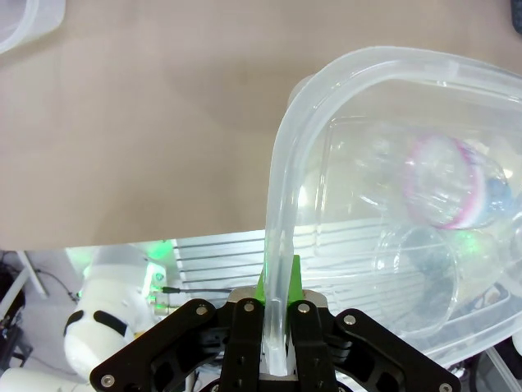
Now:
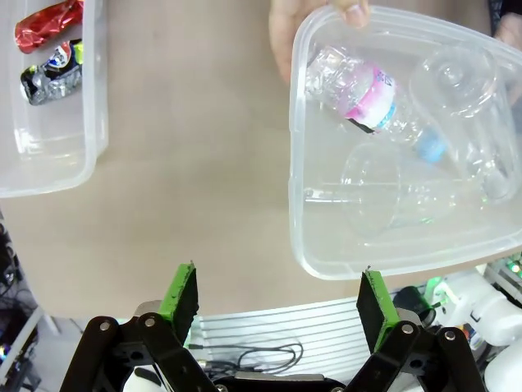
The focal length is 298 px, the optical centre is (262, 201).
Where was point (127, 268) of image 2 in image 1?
[78, 173]
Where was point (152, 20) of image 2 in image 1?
out of view
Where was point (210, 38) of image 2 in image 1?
out of view
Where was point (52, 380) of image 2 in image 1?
[44, 348]
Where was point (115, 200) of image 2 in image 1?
[65, 84]
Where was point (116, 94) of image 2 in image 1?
out of view
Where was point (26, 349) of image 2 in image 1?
[14, 314]
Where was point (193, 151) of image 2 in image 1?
[156, 15]
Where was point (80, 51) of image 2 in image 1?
out of view
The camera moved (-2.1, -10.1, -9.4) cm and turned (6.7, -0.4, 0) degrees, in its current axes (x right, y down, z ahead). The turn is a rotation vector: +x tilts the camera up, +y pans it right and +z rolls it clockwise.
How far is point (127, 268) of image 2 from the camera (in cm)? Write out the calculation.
Same point in image 1: (78, 173)
Lens distortion: too large to triangulate
Estimated depth ≈ 42.5 cm
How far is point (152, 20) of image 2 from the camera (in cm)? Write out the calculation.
Same point in image 1: out of view, so can't triangulate
Estimated depth ≈ 30.8 cm
